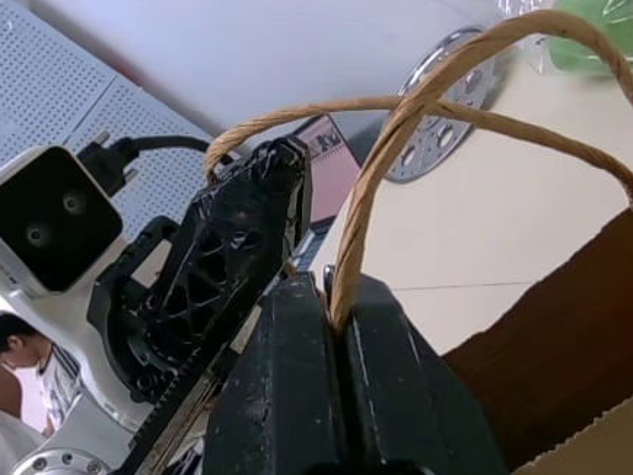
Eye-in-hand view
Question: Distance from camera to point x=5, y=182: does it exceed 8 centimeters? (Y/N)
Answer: Y.

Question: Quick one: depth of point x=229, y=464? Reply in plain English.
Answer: I'd estimate 6.1 centimeters.

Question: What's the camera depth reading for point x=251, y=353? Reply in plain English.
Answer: Maybe 7.4 centimeters.

